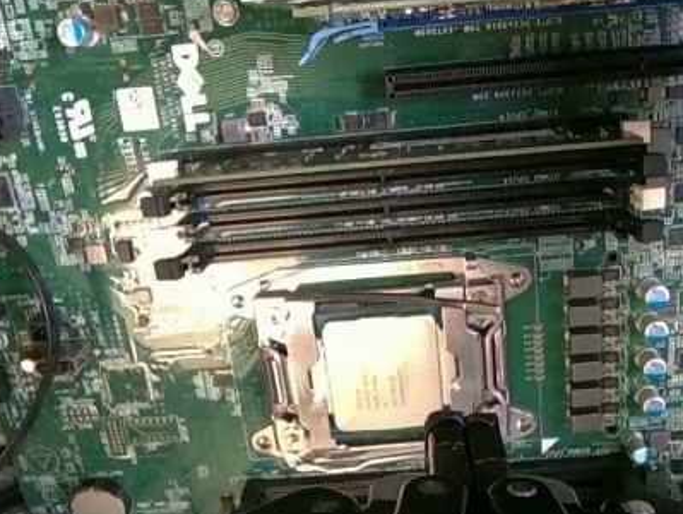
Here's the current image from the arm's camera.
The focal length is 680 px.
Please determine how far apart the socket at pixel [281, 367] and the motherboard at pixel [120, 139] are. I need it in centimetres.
That's roughly 9.2 centimetres.
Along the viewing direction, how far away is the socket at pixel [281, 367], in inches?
9.4 inches.
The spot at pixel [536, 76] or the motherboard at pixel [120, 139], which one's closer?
The spot at pixel [536, 76] is closer.
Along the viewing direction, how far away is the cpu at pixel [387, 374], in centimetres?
It's about 23.2 centimetres away.
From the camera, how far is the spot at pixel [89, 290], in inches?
9.5 inches, roughly.
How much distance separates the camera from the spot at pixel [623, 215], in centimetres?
I'd estimate 20.3 centimetres.
